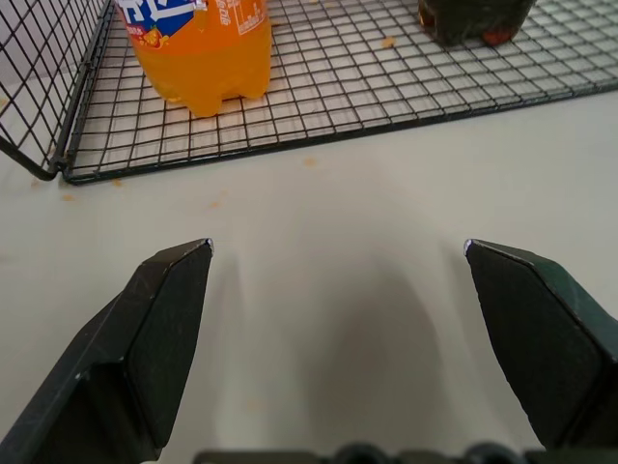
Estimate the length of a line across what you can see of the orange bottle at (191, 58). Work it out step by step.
True span: about 5.8 cm
Edge pixels: (138, 58), (269, 58)
Apparent span = 269 - 138 = 131 px
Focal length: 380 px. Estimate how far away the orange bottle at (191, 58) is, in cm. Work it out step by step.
Distance = focal length * true span / apparent span = 380 * 5.8 / 131 = 16.8 cm
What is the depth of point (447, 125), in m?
0.172
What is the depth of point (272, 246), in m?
0.134
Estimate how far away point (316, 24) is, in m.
0.241
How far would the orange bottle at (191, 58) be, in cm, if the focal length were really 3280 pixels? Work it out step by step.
Distance = focal length * true span / apparent span = 3280 * 5.8 / 131 = 145.2 cm
